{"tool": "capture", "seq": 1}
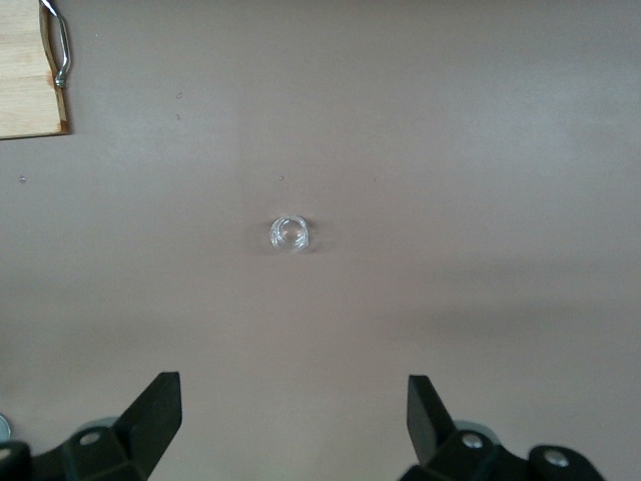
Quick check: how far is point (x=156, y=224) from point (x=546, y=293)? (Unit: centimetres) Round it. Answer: They're about 58 centimetres apart.
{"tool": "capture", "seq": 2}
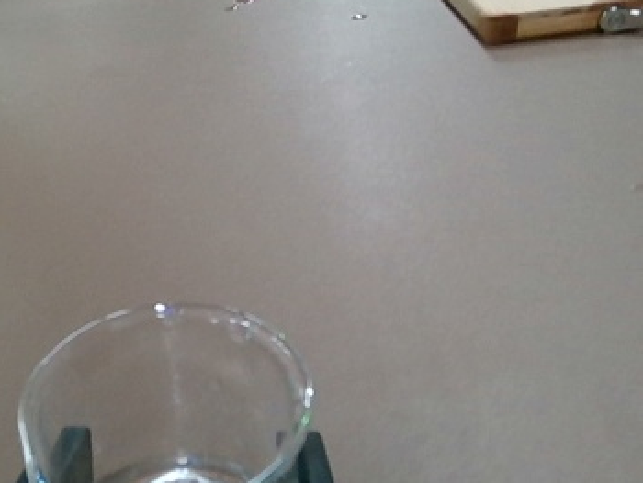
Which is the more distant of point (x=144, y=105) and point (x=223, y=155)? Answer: My answer is point (x=144, y=105).
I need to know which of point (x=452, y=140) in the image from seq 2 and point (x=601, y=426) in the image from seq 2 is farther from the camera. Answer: point (x=452, y=140) in the image from seq 2
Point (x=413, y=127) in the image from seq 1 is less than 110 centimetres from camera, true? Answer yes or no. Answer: yes
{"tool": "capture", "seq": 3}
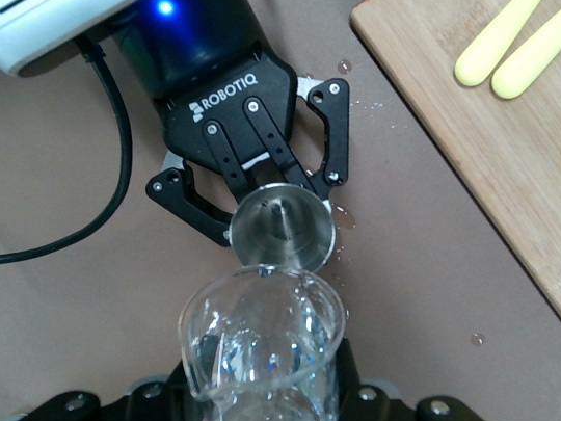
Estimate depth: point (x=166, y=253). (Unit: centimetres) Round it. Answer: Roughly 33 centimetres from the viewpoint.
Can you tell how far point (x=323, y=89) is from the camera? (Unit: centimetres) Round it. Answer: The depth is 20 centimetres.
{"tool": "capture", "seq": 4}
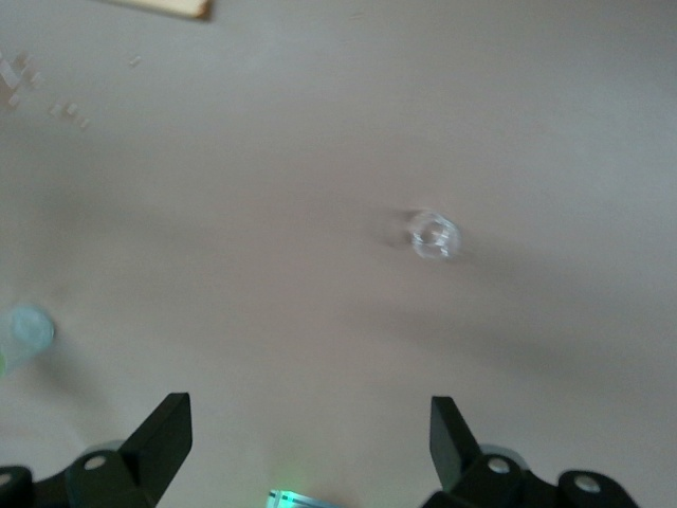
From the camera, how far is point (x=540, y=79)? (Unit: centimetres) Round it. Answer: Its depth is about 44 centimetres.
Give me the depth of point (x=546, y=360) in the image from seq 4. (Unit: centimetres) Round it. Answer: It's about 54 centimetres away.
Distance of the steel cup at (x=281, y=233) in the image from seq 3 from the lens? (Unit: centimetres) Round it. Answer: I'd estimate 18 centimetres.
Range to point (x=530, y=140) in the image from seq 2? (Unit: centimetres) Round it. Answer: Roughly 31 centimetres.
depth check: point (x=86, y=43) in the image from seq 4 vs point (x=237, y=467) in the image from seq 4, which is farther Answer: It would be point (x=237, y=467) in the image from seq 4.
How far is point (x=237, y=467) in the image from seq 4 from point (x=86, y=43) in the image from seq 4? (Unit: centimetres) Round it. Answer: Close to 62 centimetres.
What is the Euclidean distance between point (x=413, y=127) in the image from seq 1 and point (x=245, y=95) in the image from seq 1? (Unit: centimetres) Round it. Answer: Approximately 23 centimetres.
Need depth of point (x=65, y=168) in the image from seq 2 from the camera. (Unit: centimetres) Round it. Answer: That's 32 centimetres.
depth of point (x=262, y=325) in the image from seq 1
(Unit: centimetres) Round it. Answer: Roughly 59 centimetres from the viewpoint.
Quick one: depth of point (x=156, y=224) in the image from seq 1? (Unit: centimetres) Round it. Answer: Around 56 centimetres.
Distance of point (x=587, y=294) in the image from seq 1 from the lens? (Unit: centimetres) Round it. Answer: Approximately 57 centimetres.
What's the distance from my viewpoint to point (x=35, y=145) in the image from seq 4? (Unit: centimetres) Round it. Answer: 51 centimetres or so.
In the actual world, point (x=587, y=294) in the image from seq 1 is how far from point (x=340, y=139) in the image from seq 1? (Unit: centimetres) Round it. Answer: Best guess: 43 centimetres.
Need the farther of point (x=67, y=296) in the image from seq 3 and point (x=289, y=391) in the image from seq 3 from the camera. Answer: Point (x=67, y=296) in the image from seq 3, I'd say.
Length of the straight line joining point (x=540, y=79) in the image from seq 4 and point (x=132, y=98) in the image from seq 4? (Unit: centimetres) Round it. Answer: About 47 centimetres, straight-line.
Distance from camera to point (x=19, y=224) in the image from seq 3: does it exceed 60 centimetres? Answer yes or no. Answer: no
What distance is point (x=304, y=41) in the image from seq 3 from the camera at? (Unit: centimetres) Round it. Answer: About 29 centimetres.
